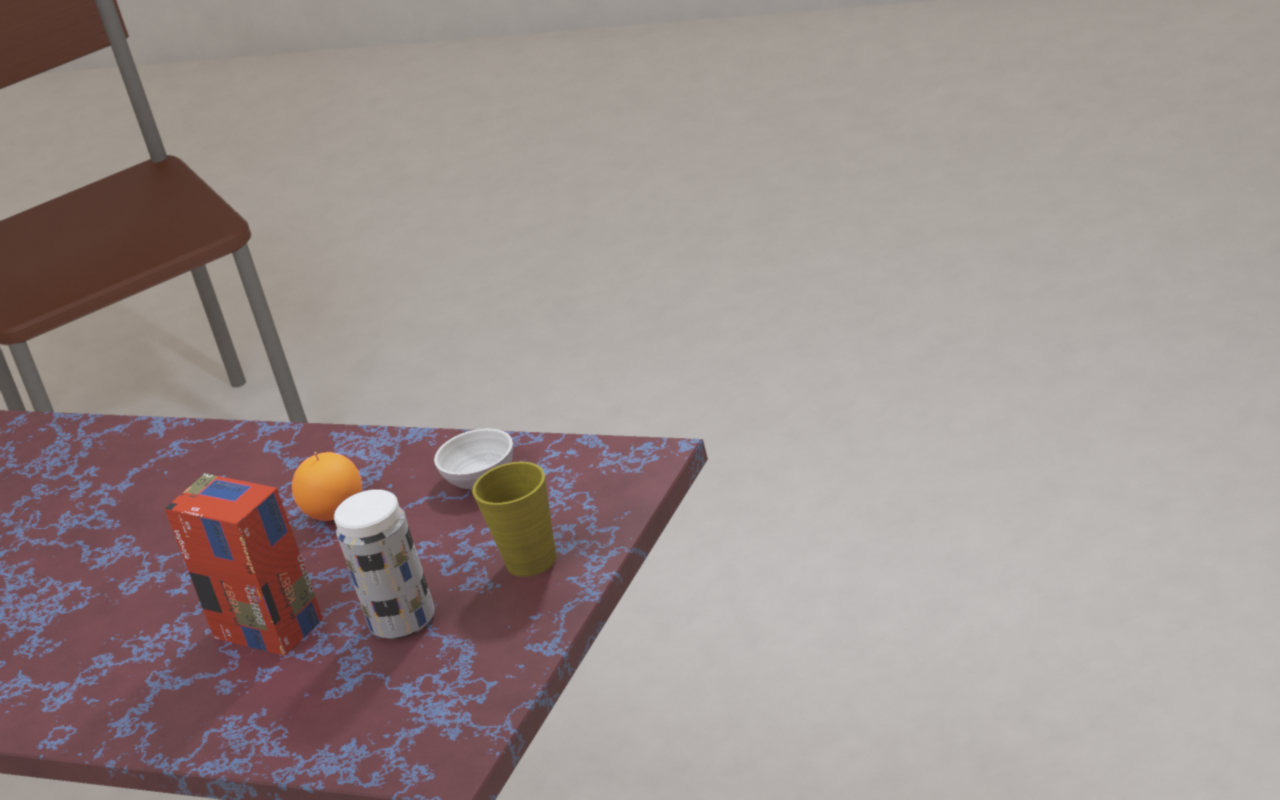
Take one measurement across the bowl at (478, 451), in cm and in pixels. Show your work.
Real size ≈ 8.2 cm
Edges: (443, 476), (506, 433)
Size in pixels = √((506 - 443)² + (476 - 433)²) = 76 px
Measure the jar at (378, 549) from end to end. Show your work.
Real size ≈ 15.0 cm
Edges: (360, 493), (407, 635)
Size in pixels = √((407 - 360)² + (635 - 493)²) = 150 px
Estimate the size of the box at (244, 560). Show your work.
Real size ≈ 19.2 cm
Edges: (212, 475), (280, 654)
Size in pixels = √((280 - 212)² + (654 - 475)²) = 191 px
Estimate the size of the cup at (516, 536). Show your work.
Real size ≈ 11.5 cm
Edges: (506, 464), (522, 576)
Size in pixels = √((522 - 506)² + (576 - 464)²) = 113 px
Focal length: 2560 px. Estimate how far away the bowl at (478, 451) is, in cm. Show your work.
Depth = focal length × real size / size in pixels = 2560 × 8.2 / 76 = 276.2 cm
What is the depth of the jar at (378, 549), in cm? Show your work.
Depth = focal length × real size / size in pixels = 2560 × 15.0 / 150 = 256.0 cm
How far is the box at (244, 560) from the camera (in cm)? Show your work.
Depth = focal length × real size / size in pixels = 2560 × 19.2 / 191 = 257.3 cm
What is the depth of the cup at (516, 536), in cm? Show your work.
Depth = focal length × real size / size in pixels = 2560 × 11.5 / 113 = 260.5 cm
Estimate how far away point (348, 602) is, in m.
2.63
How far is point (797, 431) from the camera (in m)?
4.07
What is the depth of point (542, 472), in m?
2.57
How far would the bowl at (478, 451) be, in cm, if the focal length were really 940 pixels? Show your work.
Depth = focal length × real size / size in pixels = 940 × 8.2 / 76 = 101.4 cm
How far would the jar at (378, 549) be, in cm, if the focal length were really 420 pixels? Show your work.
Depth = focal length × real size / size in pixels = 420 × 15.0 / 150 = 42.0 cm
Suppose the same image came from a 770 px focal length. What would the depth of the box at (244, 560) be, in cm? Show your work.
Depth = focal length × real size / size in pixels = 770 × 19.2 / 191 = 77.4 cm
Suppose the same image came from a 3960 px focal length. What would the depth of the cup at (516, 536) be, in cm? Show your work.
Depth = focal length × real size / size in pixels = 3960 × 11.5 / 113 = 403.0 cm
